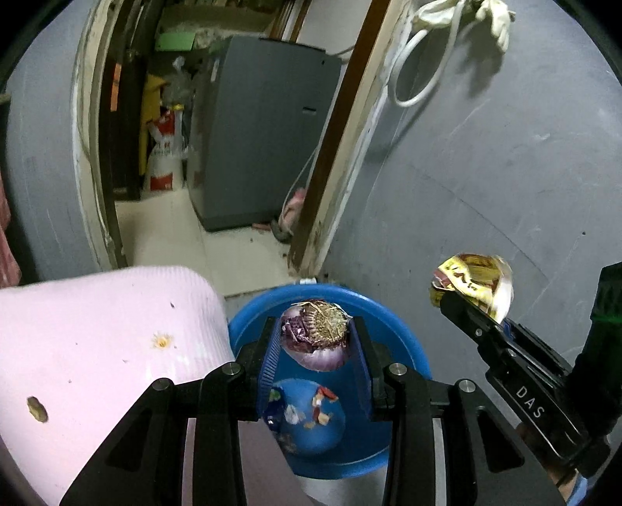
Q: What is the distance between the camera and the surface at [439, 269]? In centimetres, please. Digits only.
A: 16.1
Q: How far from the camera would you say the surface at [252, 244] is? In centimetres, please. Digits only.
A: 105.4
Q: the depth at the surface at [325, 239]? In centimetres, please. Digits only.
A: 85.3
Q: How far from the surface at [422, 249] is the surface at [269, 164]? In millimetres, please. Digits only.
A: 694
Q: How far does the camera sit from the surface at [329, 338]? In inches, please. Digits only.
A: 4.6
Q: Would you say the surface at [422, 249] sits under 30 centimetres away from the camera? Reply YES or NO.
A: NO
